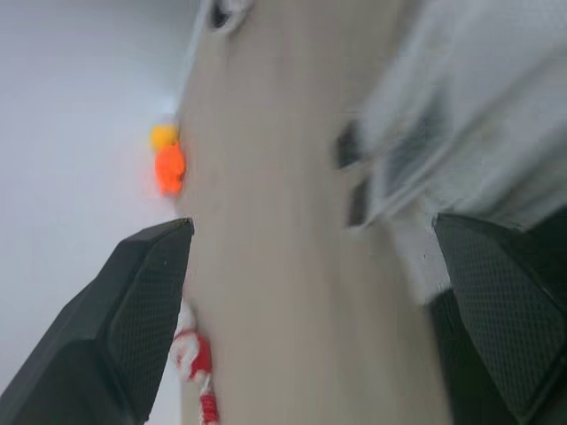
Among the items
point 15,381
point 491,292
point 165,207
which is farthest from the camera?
point 165,207

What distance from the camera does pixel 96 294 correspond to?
0.205 feet

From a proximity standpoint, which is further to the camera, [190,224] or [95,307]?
[190,224]

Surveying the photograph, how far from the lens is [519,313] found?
67 mm

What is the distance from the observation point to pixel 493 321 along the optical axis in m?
0.076

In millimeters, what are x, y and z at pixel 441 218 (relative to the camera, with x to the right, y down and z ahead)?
(45, 2, 100)

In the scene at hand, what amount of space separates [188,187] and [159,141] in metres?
0.151

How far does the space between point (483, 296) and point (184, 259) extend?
0.075 metres

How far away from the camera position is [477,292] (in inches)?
3.22

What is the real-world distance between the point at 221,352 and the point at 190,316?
11.5 centimetres

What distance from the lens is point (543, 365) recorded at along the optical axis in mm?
62

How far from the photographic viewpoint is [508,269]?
0.070 m

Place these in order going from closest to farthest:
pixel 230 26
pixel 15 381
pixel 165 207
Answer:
pixel 15 381 → pixel 230 26 → pixel 165 207

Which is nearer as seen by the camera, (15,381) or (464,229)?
(15,381)

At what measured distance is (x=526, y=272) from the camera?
6.5 cm

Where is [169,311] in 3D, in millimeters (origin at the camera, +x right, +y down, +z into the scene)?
(-27, 24, 82)

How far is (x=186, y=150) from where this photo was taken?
0.726 m

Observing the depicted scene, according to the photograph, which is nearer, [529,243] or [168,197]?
[529,243]

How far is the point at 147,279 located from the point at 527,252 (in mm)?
76

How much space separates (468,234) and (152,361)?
77mm

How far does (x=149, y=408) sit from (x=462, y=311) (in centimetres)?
7.8

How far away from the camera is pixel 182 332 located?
482mm

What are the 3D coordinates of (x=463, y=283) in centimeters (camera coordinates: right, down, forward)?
(4.5, 1.8, 8.8)
